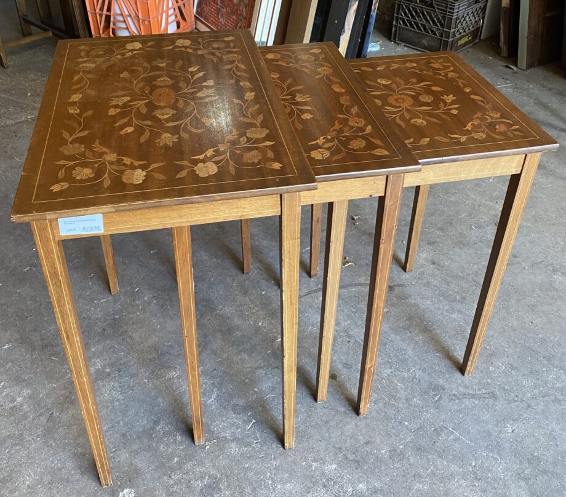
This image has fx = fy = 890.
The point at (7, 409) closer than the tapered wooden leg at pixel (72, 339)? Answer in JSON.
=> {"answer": false}
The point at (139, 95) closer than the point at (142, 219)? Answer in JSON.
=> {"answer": false}
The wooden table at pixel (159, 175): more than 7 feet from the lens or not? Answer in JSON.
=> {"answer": false}
